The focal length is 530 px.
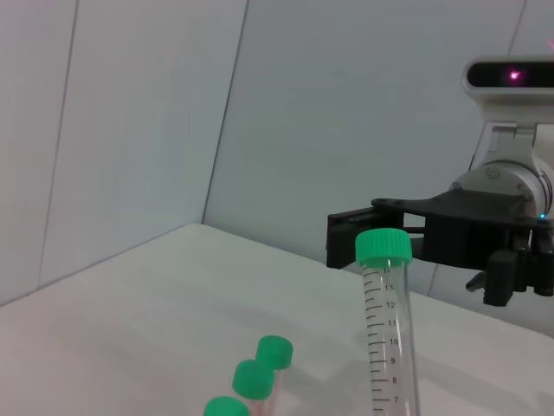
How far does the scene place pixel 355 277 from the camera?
2.700ft

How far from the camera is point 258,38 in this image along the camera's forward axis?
0.806m

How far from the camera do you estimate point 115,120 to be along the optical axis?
554 mm

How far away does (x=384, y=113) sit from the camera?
777mm

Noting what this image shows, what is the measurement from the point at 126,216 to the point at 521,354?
0.538m

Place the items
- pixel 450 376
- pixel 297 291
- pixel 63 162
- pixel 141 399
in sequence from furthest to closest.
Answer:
pixel 297 291
pixel 450 376
pixel 63 162
pixel 141 399

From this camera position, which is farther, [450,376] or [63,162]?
[450,376]

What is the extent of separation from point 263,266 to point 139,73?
0.333m

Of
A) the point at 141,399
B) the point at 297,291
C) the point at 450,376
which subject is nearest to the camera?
the point at 141,399

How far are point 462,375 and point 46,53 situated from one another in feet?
1.739

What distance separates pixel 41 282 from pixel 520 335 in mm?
639

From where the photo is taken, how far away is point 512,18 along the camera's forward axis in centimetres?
71.1

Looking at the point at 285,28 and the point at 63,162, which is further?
the point at 285,28

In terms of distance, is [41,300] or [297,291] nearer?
[41,300]

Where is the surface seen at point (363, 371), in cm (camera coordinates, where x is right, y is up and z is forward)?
(9.5, -16.7, 54.7)

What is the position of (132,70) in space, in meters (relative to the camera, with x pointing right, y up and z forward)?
(-0.145, 0.145, 0.551)

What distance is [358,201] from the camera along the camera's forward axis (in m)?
0.814

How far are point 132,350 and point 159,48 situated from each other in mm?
323

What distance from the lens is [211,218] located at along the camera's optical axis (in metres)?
0.889

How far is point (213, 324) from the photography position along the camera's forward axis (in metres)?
0.563

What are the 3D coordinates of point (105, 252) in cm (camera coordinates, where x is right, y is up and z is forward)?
(-19.7, -5.1, 62.9)

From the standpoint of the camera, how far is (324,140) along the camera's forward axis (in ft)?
2.656

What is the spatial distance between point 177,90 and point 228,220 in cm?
28.3
